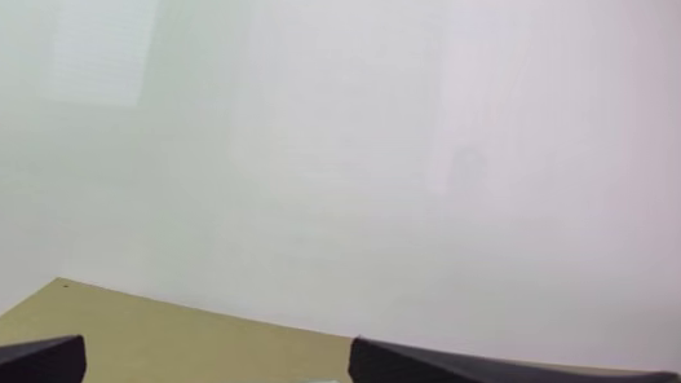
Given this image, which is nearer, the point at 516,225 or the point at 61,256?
the point at 61,256

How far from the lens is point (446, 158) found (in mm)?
598

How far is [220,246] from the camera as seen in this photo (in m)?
0.541

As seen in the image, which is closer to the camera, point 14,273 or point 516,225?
point 14,273

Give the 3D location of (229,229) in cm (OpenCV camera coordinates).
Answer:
(-13.7, 4.7, 54.2)

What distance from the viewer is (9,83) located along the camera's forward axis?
46.2cm

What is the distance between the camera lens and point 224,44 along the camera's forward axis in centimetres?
52.6

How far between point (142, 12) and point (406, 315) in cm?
53.3

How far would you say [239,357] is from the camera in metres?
0.435

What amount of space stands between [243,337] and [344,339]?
140mm

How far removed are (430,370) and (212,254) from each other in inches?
19.64

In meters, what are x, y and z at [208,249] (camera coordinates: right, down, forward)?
(-0.164, 0.072, 0.538)

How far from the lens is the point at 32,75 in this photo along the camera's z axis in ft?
1.543

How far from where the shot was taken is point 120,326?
1.374ft

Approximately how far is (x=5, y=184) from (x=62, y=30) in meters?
0.224

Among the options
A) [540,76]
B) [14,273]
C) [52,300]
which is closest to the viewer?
[52,300]

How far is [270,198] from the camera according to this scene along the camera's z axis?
551 millimetres

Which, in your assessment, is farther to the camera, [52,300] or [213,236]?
[213,236]

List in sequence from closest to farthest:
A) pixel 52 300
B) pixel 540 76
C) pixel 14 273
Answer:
1. pixel 52 300
2. pixel 14 273
3. pixel 540 76

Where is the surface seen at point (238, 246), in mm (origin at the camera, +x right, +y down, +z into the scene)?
(-127, 69, 546)

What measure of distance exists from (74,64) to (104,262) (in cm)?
26.6

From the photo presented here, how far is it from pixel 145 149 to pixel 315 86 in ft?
0.747

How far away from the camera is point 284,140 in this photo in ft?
1.804
